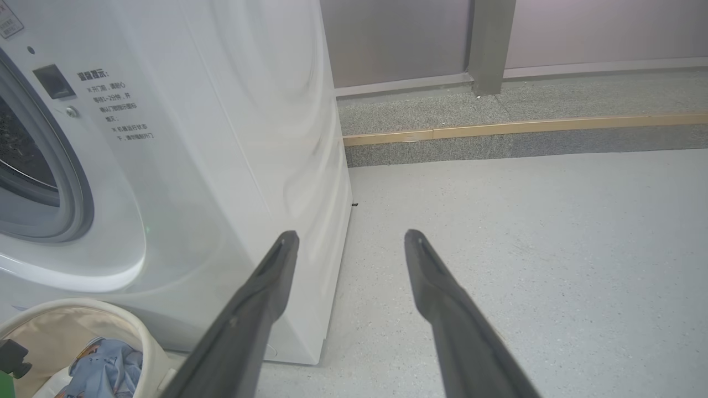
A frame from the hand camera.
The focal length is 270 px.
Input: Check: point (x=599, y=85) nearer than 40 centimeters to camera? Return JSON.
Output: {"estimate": false}
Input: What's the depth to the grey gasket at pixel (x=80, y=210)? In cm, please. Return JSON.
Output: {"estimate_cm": 26.4}
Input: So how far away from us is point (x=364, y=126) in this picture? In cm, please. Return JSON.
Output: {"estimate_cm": 87.3}
